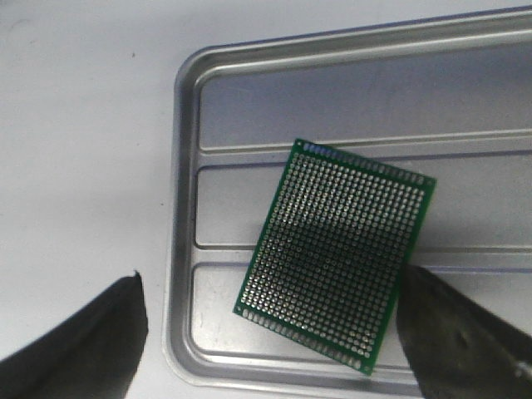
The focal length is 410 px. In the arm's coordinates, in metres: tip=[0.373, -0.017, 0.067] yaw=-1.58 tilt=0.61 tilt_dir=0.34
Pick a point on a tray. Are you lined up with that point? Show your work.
Tray: pixel (427, 97)
Where the gripper would land if lowered straight down: (305, 294)
Gap right in the image ≈ 0.055 m
Gap up in the image ≈ 0.080 m
Image right, in the arm's axes = (cos(yaw), sin(yaw)) = (cos(-1.58), sin(-1.58)) = (-0.009, -1.000)
Image up, in the arm's axes = (-sin(yaw), cos(yaw)) = (1.000, -0.009)
Move = gap right × image right + gap up × image up = 0.055 × (-0.009, -1.000) + 0.080 × (1.000, -0.009) = (0.080, -0.056) m
New position = tip + move = (0.373, -0.017) + (0.080, -0.056) = (0.453, -0.073) m
Length of the move = √(0.080² + (-0.056)²) = 0.098 m
Lined up (within 0.02 m)? 0.098 ≥ 0.02, so no
